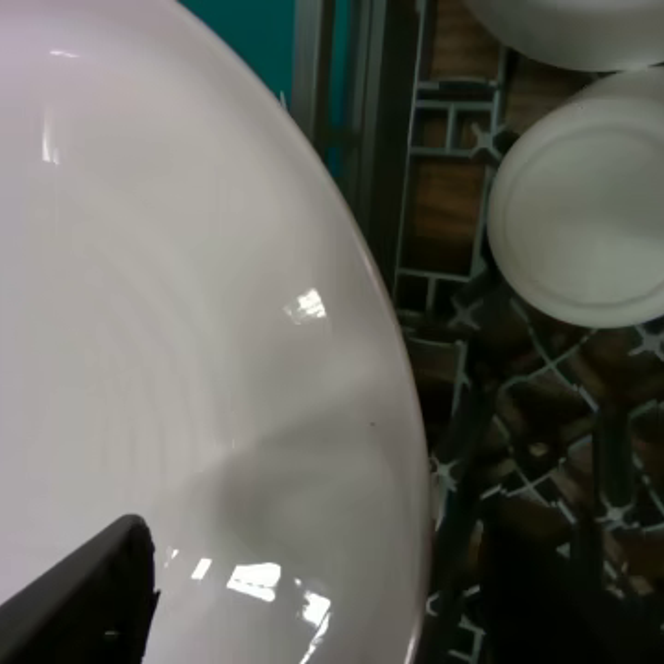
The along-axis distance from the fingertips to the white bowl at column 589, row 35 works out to 13 cm.
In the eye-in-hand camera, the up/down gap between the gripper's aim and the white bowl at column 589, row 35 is 8 cm up.
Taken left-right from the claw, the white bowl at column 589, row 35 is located 8 cm right.
